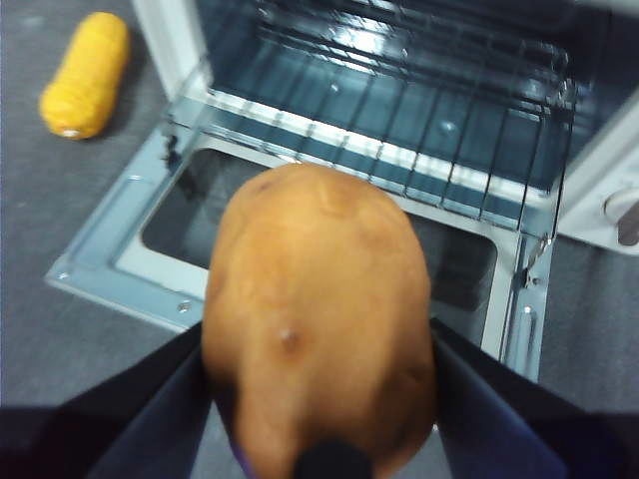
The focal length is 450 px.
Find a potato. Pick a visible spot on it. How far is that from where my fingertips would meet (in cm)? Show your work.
Where the fingertips would meet: at (331, 346), depth ≈ 12.3 cm
Potato: at (319, 318), depth ≈ 8.5 cm
Ahead = object depth - fingertip depth = 8.5 - 12.3 = -3.8 cm
Right of the fingertips ≈ -0.2 cm
Down from the fingertips ≈ -1.4 cm
Total distance = √(ahead² + right² + down²) = √((-3.8)² + (-0.2)² + (-1.4)²) = 4.1 cm
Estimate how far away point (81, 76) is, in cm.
36.3
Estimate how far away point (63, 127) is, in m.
0.348
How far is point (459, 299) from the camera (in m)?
0.329
